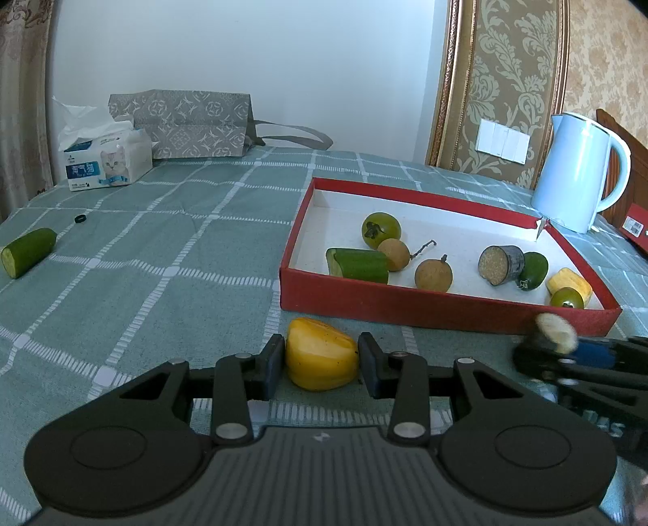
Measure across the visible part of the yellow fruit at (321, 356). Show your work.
True span ≈ 3.4 cm
Endpoints: (321, 321), (321, 390)
Apparent span = 390 − 321 = 69 px
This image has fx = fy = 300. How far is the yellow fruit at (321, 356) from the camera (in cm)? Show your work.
Distance = focal length × true span ÷ apparent span = 300 × 3.4 ÷ 69 = 14.8 cm
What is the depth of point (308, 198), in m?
0.299
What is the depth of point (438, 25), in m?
0.550
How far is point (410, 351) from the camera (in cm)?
18.0
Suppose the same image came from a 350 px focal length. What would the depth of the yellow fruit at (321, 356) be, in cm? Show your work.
Distance = focal length × true span ÷ apparent span = 350 × 3.4 ÷ 69 = 17.2 cm
